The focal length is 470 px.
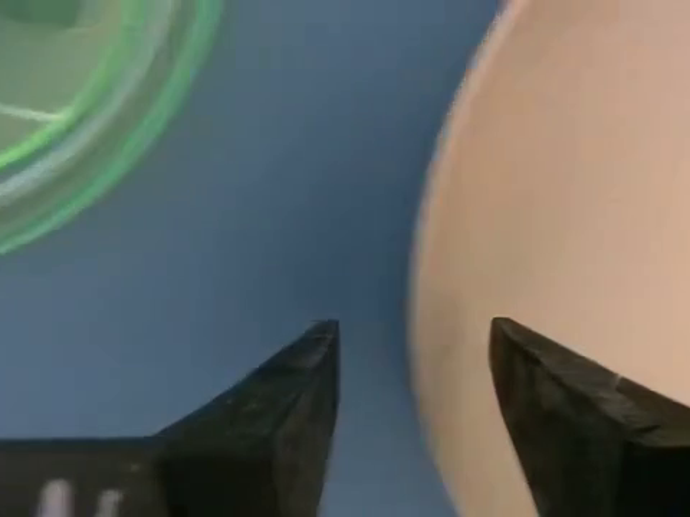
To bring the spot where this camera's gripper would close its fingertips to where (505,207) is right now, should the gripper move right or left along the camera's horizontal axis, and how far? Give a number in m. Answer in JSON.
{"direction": "right", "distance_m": 0.022}

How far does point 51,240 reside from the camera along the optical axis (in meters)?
0.10

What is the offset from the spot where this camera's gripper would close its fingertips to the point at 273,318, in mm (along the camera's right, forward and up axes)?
(-35, 4, 6)

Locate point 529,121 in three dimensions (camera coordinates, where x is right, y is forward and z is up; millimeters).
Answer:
(45, 111, 34)

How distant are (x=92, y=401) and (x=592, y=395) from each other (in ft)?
0.35

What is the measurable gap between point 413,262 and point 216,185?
4.9 cm

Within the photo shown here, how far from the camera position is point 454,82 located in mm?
108

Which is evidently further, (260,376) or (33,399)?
(33,399)

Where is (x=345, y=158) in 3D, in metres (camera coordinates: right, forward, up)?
(0.000, 0.108, 0.023)

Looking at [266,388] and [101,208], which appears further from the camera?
[101,208]

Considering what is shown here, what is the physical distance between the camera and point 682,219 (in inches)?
4.71

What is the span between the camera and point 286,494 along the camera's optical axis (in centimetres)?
6.4

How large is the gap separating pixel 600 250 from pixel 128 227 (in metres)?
0.12

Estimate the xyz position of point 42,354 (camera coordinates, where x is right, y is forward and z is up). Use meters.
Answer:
(-0.067, 0.108, -0.021)

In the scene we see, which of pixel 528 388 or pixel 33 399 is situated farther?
pixel 33 399

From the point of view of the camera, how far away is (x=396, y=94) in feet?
0.35

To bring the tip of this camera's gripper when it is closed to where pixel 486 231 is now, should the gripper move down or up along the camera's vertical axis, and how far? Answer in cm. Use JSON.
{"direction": "up", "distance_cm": 2.7}

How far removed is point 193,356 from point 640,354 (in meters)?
0.12

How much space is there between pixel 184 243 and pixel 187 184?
0.043 ft

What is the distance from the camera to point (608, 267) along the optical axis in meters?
0.12

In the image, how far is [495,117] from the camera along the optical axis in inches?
4.32

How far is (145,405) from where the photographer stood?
112mm

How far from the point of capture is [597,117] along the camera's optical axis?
4.45 inches

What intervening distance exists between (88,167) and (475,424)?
0.362ft

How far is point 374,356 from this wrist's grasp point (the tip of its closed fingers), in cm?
1.4
